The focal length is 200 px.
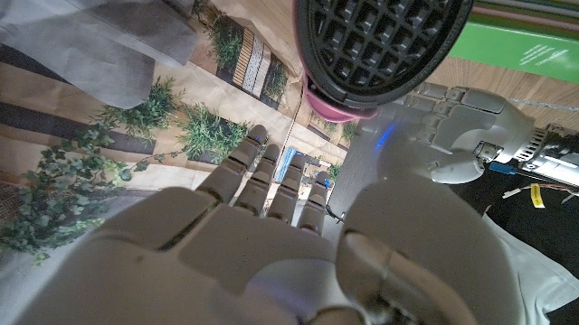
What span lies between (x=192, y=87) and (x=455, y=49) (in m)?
0.428

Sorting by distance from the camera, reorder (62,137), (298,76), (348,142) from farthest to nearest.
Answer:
(348,142), (298,76), (62,137)

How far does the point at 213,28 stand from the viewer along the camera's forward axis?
16.26 inches

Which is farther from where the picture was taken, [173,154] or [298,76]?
[298,76]

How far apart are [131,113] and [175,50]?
0.134 m

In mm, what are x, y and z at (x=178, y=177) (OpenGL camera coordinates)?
(-263, -17, -466)

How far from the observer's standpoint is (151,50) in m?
0.357

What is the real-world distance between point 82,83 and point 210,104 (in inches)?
7.83

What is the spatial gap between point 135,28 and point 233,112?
220 mm

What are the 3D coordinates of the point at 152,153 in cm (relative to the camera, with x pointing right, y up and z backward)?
(-28.3, 2.9, -40.8)

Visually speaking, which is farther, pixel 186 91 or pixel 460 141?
pixel 186 91

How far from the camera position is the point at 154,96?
1.231 feet

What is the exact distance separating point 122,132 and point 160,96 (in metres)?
0.088

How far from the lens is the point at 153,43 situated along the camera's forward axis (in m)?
0.357

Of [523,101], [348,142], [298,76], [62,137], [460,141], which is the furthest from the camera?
[348,142]

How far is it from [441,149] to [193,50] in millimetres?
469

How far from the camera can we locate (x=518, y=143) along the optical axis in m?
0.259

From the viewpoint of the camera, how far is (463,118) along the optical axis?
11.37 inches

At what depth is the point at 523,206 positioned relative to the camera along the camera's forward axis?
0.767m

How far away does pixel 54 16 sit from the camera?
0.296 m

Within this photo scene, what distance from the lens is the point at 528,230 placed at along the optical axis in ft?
2.373

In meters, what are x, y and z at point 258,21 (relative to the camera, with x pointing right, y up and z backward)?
(-0.083, 0.328, -0.484)

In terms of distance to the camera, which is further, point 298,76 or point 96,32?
point 298,76
